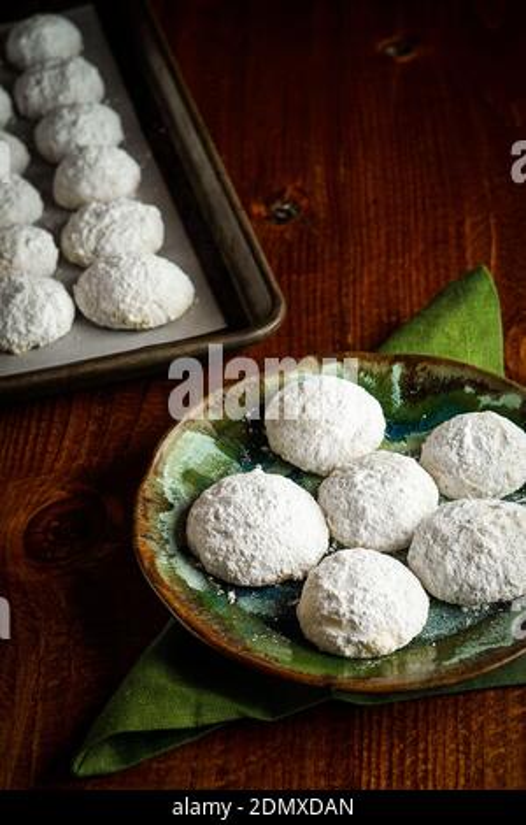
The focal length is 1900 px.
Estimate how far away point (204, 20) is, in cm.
87.1
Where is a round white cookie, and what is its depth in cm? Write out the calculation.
Location: (256, 529)
Endpoints: (186, 525), (326, 536)
Size in pixels = √((326 − 186)² + (536 − 525)²) = 140 px
Actual size ≈ 4.4 cm
Depth = focal length × actual size / size in pixels = 1900 × 4.4 / 140 = 59.7 cm
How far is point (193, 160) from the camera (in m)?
0.760
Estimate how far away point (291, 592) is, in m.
0.595
